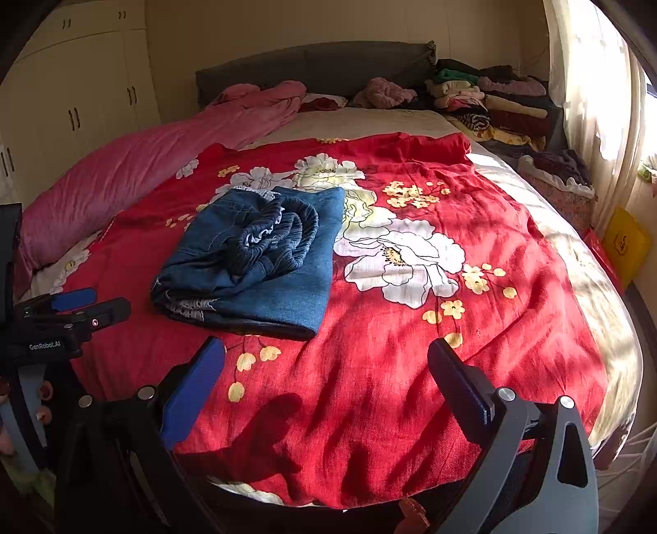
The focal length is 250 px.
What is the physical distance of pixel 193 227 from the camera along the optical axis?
0.270 m

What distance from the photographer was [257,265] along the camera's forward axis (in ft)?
0.726

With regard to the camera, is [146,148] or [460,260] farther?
[146,148]

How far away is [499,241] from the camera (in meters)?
0.265

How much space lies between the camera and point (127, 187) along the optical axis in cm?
50.3

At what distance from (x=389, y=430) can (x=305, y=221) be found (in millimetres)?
221

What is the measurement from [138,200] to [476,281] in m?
0.781

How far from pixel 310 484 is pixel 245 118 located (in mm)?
1140

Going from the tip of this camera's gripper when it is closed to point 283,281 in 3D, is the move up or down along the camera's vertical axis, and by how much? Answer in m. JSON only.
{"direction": "up", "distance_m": 0.026}

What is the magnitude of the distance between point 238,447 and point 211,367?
0.108 meters

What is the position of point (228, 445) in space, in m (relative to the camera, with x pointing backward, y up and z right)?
(-0.151, -0.136, -0.076)

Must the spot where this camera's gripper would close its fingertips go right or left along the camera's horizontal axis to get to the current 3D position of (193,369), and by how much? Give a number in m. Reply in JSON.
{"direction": "left", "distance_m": 0.051}

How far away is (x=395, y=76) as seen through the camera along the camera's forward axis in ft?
4.838

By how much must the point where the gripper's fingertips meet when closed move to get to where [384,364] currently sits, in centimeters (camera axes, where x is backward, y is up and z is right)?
(-4.6, -3.4, 4.3)

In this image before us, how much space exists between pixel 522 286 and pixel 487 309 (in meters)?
0.061

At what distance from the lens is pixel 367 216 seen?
33.2 cm

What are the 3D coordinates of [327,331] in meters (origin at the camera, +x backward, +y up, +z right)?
(-0.209, -0.052, 0.001)

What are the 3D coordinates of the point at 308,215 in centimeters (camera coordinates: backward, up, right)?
(-27.8, 6.1, -1.9)

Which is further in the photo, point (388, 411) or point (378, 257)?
point (378, 257)

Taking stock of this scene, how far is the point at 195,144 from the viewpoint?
658 mm

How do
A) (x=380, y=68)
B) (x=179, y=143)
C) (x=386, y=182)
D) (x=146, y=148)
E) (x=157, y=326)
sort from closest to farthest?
(x=157, y=326), (x=386, y=182), (x=146, y=148), (x=179, y=143), (x=380, y=68)

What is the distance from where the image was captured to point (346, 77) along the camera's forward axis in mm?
1528

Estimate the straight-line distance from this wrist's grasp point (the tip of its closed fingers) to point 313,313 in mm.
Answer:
74

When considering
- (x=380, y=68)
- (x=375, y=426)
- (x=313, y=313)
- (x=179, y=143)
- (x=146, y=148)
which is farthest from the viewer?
(x=380, y=68)

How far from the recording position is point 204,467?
0.449ft

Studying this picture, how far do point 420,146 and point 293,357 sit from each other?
0.520 metres

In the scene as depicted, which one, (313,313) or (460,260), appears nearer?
(313,313)
